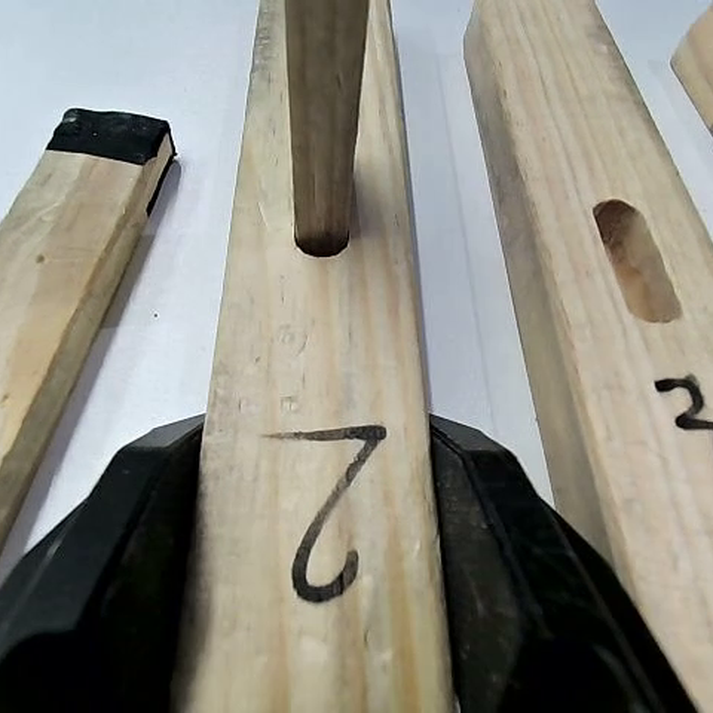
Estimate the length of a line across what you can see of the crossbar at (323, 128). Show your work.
Actual size ≈ 1.1 cm
Edges: (290, 128), (357, 128)
Size in the image = 357 - 290 = 67 px
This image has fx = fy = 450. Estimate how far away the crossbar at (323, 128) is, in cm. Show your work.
Depth = focal length × actual size / size in the image = 450 × 1.1 / 67 = 7.4 cm
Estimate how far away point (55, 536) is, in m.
0.060
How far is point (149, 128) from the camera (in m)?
0.123
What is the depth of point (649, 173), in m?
0.109
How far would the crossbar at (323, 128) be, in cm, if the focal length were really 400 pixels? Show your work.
Depth = focal length × actual size / size in the image = 400 × 1.1 / 67 = 6.6 cm
